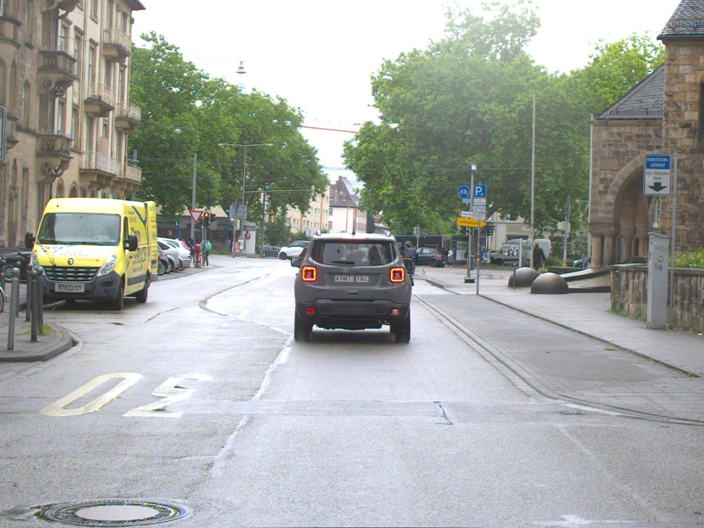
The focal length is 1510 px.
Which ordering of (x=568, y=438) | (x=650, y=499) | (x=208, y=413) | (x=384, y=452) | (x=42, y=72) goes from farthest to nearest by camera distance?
(x=42, y=72)
(x=208, y=413)
(x=568, y=438)
(x=384, y=452)
(x=650, y=499)

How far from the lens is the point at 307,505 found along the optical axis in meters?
8.69

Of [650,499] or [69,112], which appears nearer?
[650,499]

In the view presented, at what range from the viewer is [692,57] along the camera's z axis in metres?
38.0

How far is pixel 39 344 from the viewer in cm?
2018

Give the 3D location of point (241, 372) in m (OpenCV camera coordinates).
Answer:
(-1.29, 1.27, 17.63)

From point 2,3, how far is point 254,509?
52.3 m

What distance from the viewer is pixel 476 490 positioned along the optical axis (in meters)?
9.19

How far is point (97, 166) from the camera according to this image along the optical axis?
252 feet

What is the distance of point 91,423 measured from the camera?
13.1 metres

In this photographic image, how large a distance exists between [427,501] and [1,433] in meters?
4.79

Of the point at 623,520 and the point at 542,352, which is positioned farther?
the point at 542,352

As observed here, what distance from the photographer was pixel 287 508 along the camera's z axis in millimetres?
8575

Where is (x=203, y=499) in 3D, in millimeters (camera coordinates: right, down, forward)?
(-890, 1395, 9007)

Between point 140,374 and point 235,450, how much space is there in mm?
6282

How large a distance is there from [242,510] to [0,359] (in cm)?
998

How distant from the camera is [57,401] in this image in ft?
48.0

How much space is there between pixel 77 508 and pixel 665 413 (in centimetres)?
694

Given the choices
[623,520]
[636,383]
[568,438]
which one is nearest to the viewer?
[623,520]

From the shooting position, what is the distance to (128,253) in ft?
106

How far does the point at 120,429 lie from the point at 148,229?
73.9ft

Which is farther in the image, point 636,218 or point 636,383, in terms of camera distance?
point 636,218

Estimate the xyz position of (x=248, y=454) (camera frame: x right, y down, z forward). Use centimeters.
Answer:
(-75, 137, 1094)
